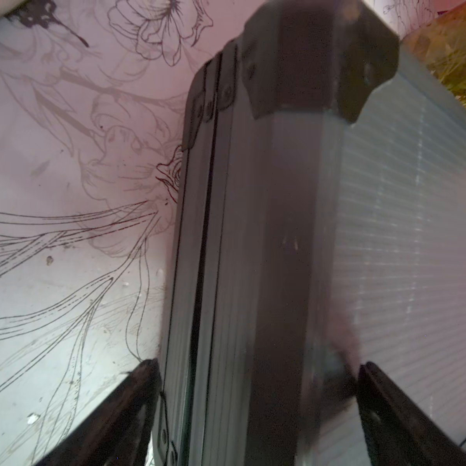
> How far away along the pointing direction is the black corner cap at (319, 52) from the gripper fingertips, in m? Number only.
0.03
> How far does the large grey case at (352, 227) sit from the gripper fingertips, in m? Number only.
0.06
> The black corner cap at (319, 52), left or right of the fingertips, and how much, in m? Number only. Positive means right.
0.02
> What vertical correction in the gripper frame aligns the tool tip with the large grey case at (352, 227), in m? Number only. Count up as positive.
0.05
